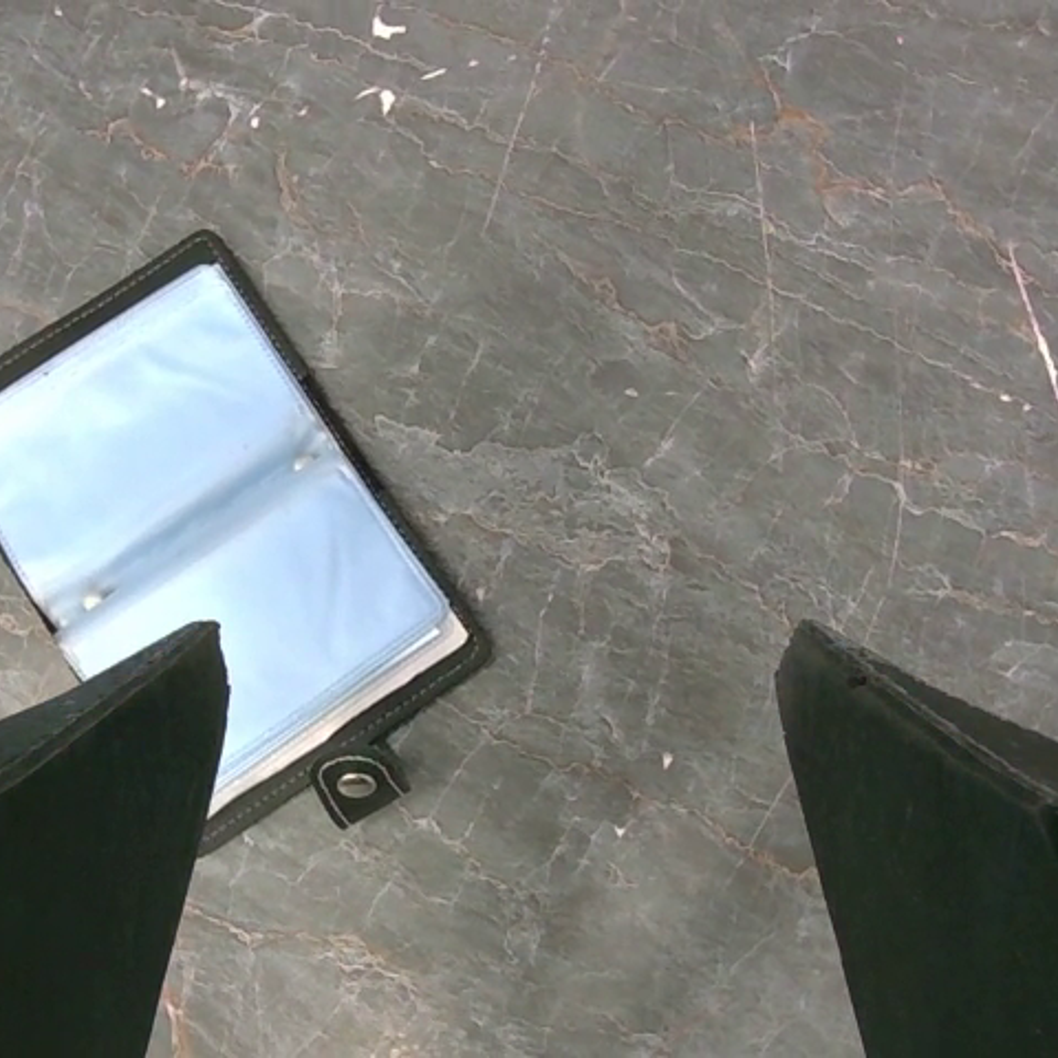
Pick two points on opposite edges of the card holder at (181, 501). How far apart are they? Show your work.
Actual span ≈ 10.2 cm
Opposite edges: (69, 662), (365, 463)
Apparent span = √((365 - 69)² + (662 - 463)²) = 357 px
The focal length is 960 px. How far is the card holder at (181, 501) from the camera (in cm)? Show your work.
Distance = focal length × actual span / apparent span = 960 × 10.2 / 357 = 27.4 cm
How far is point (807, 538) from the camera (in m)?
0.283
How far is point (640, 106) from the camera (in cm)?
30.2
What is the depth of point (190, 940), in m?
0.267
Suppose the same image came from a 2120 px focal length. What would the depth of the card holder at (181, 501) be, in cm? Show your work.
Distance = focal length × actual span / apparent span = 2120 × 10.2 / 357 = 60.6 cm
